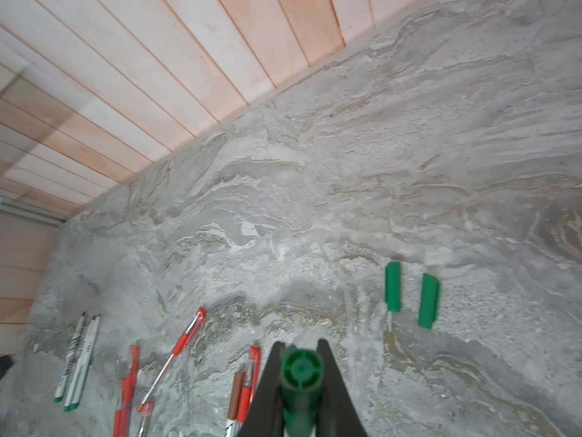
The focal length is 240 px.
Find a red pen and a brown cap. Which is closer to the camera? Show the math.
Red pen: at (190, 331), depth ≈ 33.1 cm
Brown cap: at (238, 374), depth ≈ 27.2 cm
Compare the depths: 27.2 < 33.1
Closer: brown cap
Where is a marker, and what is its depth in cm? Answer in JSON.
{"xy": [80, 322], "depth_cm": 48.2}
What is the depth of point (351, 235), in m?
0.272
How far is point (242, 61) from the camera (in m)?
0.406
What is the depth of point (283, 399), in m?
0.065
